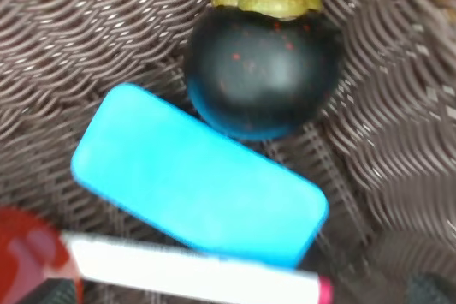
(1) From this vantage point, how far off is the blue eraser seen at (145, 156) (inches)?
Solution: Approximately 9.1 in.
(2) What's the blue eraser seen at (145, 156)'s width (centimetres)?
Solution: roughly 5.0 cm
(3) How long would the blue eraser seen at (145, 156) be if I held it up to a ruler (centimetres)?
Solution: Around 11.1 cm, longest side.
